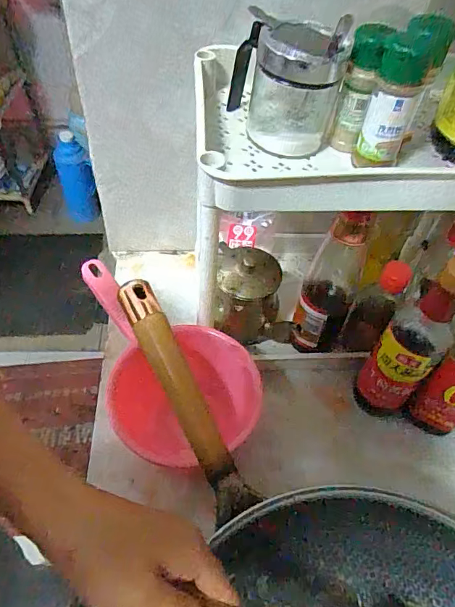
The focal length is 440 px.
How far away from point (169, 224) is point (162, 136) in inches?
5.57

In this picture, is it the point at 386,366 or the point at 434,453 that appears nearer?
the point at 386,366

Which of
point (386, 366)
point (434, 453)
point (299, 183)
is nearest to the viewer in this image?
point (299, 183)

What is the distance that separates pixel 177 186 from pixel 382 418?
405mm

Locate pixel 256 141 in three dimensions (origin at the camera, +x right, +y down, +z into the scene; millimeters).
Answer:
(28, -158, 425)

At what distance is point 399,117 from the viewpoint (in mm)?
361

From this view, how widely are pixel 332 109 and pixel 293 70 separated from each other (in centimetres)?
6.0

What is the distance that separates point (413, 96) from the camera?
0.354m

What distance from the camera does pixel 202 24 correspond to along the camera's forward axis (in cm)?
54.7

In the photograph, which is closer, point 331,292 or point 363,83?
point 363,83

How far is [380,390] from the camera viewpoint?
0.496 meters

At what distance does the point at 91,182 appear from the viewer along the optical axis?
59.4 cm

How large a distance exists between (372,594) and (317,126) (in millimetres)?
415

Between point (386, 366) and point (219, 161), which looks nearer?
point (219, 161)

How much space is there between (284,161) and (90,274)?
263mm

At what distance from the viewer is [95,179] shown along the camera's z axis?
597 mm

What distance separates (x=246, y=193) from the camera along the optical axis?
34.4 centimetres

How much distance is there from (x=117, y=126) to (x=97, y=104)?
3.2 centimetres

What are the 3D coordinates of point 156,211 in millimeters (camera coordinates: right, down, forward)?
(-105, -134, 640)

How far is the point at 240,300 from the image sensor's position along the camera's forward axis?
51.9 cm

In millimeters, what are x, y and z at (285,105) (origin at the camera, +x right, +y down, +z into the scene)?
(51, -174, 385)

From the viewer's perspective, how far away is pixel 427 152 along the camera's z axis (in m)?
0.431

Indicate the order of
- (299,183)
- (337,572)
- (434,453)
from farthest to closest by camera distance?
(434,453) > (337,572) > (299,183)
